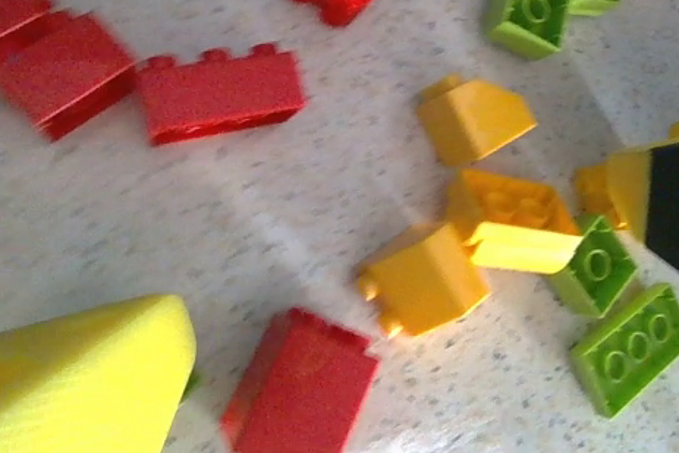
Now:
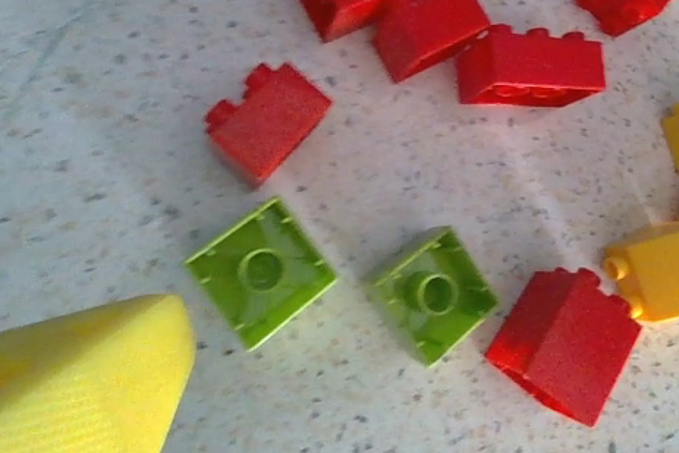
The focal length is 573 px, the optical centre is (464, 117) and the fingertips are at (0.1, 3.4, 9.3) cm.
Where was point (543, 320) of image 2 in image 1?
[261, 382]
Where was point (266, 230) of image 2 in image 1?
out of view
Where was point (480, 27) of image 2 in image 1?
[119, 68]
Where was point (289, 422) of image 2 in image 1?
out of view
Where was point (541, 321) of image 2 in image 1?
[259, 384]
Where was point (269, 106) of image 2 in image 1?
out of view
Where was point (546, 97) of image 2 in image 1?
[248, 121]
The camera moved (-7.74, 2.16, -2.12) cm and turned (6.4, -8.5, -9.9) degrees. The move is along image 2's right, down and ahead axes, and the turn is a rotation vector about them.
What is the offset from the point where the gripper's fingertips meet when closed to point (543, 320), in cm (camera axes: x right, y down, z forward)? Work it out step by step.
Match in image 1: (261, 382)
Lens distortion: small
Corrected for the turn = (261, 382) rotated by (-6.4, 8.5, 9.9) degrees = (296, 416)
Parallax in x = 296 - 543 = -247 px
Pixels from centre = 296 - 464 = -168 px
Depth = (focal length × move right - pixels from centre × move ahead) / parallax = (573 × (-7.74) - (-168) × (-2.12)) / (-247) = (-4435.02 - 356.16) / (-247) = -4791.18 / (-247) = 19.4 cm
Right of the camera = (x - centre x) × depth / focal length = (543 - 464) × 19.4 / 573 = 2.7 cm
Down from the camera = (y - centre y) × depth / focal length = (320 - 117) × 19.4 / 573 = 6.9 cm
Offset = (right, down, depth) - fingertips = (2.7, 6.9, 19.4) - (0.1, 3.4, 9.3) = (2.6, 3.5, 10.1) cm
Would closing now pinch that exact spot? no
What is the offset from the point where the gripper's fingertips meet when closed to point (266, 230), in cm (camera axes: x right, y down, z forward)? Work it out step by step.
Match in image 1: out of view, so can't triangulate
Estimated depth ≈ 17.0 cm
Right of the camera = (x - centre x) × depth / focal length = (266 - 464) × 17.0 / 573 = -5.9 cm
Down from the camera = (y - centre y) × depth / focal length = (230 - 117) × 17.0 / 573 = 3.4 cm
Offset = (right, down, depth) - fingertips = (-5.9, 3.4, 17.0) - (0.1, 3.4, 9.3) = (-6.0, 0.0, 7.7) cm
Would closing now pinch that exact spot? no
